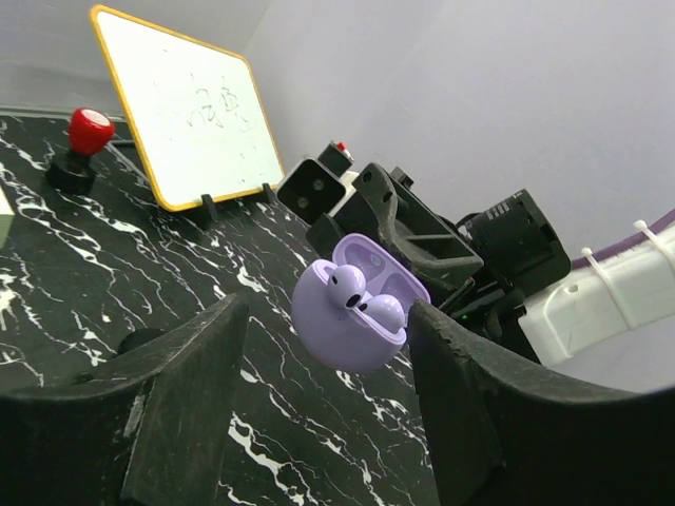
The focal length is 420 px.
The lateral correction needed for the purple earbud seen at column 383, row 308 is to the right.
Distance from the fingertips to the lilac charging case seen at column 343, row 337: 1.9 cm.
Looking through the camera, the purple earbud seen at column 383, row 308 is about 15.8 cm away.
